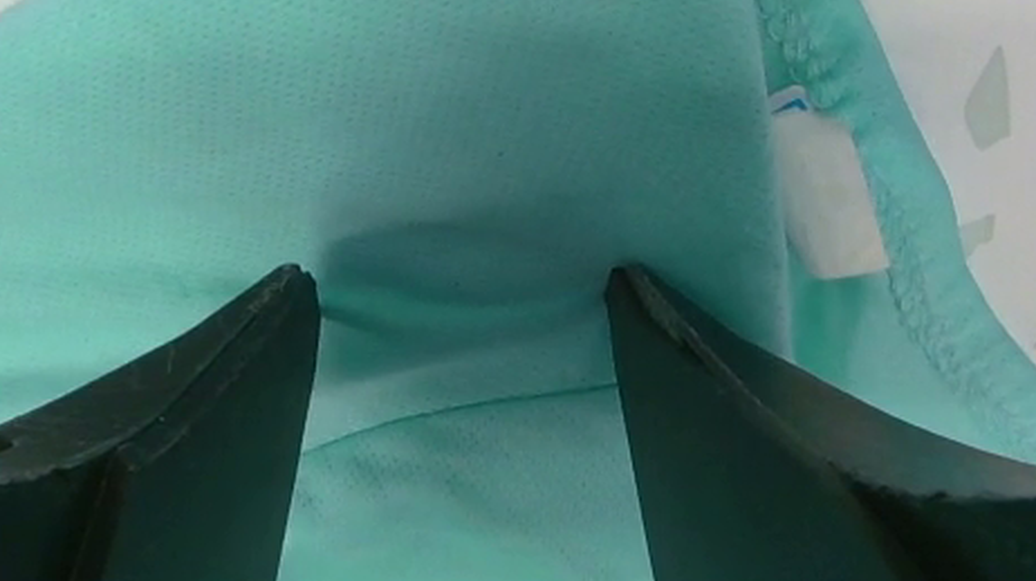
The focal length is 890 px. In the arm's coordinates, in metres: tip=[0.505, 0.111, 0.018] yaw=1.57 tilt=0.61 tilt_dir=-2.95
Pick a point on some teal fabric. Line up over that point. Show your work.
Teal fabric: at (447, 59)
Spot straight below the gripper: (461, 284)
Gap right in the picture ≈ -0.001 m
Gap up in the picture ≈ 0.038 m
Picture right, in the arm's axes = (cos(yaw), sin(yaw)) = (cos(1.57), sin(1.57)) = (0.001, 1.000)
Picture up, in the arm's axes = (-sin(yaw), cos(yaw)) = (-1.000, 0.001)
Move = gap right × picture right + gap up × picture up = -0.001 × (0.001, 1.000) + 0.038 × (-1.000, 0.001) = (-0.038, -0.001) m
Goal = tip + move = (0.505, 0.111) + (-0.038, -0.001) = (0.467, 0.110) m
Length of the move = √((-0.038)² + (-0.001)²) = 0.038 m
Already lined up (within 0.02 m)? 0.038 ≥ 0.02, so no
